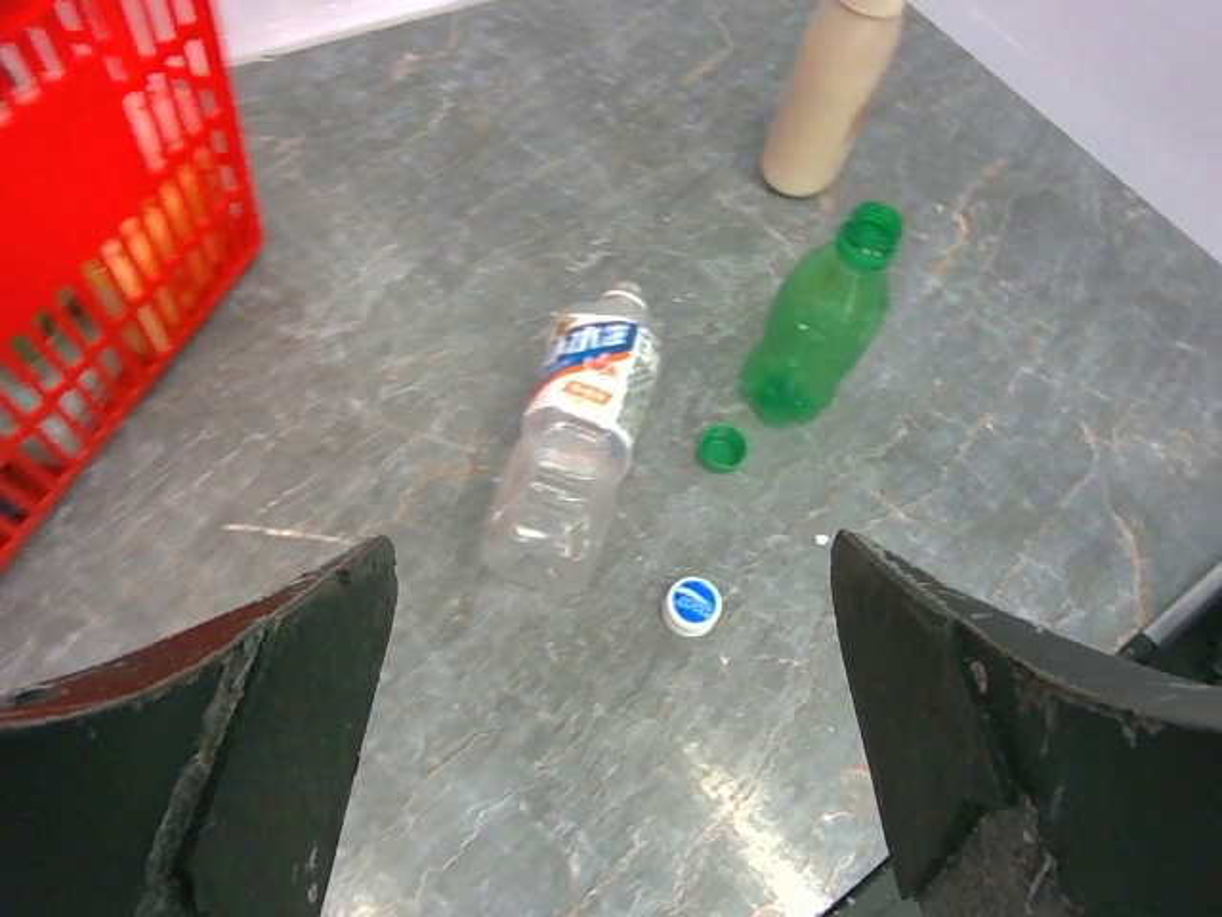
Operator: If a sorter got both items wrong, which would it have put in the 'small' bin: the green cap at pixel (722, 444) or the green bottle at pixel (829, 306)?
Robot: the green bottle
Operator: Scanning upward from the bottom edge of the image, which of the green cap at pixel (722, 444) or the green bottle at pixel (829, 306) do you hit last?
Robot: the green bottle
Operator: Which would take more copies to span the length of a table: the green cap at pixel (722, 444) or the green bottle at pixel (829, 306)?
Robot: the green cap
